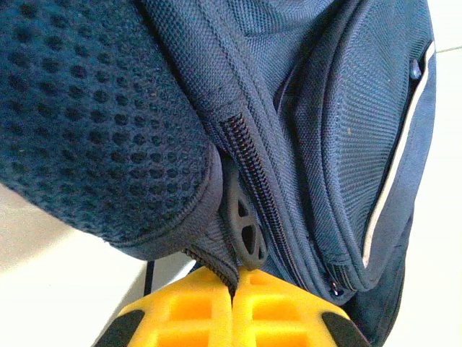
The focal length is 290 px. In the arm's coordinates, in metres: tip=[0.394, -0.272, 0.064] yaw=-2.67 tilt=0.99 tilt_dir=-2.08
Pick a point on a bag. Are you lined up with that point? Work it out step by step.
Bag: pixel (253, 134)
Where the gripper would land if it went straight down: (140, 253)
Offset right in the picture ≈ -0.009 m (as if seen from straight overhead; perspective puts the point's pixel right of the landing spot)
Offset up in the picture ≈ 0.045 m
Picture right, in the arm's axes = (cos(yaw), sin(yaw)) = (cos(-2.67), sin(-2.67)) = (-0.891, -0.454)
Picture up, in the arm's axes = (-sin(yaw), cos(yaw)) = (0.454, -0.891)
Move = offset right × picture right + offset up × picture up = -0.009 × (-0.891, -0.454) + 0.045 × (0.454, -0.891) = (0.028, -0.036) m
Goal = tip + move = (0.394, -0.272) + (0.028, -0.036) = (0.422, -0.308) m
Length of the move = √(0.028² + (-0.036)²) = 0.046 m
Lined up (within 0.02 m)? 0.046 ≥ 0.02, so no
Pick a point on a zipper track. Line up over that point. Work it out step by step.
Zipper track: pixel (241, 146)
Where the gripper would land if it went straight down: (140, 253)
Offset right in the picture ≈ -0.010 m (as if seen from straight overhead; perspective puts the point's pixel right of the landing spot)
Offset up in the picture ≈ 0.041 m
Picture right, in the arm's axes = (cos(yaw), sin(yaw)) = (cos(-2.67), sin(-2.67)) = (-0.891, -0.454)
Picture up, in the arm's axes = (-sin(yaw), cos(yaw)) = (0.454, -0.891)
Move = offset right × picture right + offset up × picture up = -0.010 × (-0.891, -0.454) + 0.041 × (0.454, -0.891) = (0.028, -0.032) m
Goal = tip + move = (0.394, -0.272) + (0.028, -0.032) = (0.422, -0.304) m
Length of the move = √(0.028² + (-0.032)²) = 0.043 m
Lined up to begin with (within 0.02 m)? 0.043 ≥ 0.02, so no
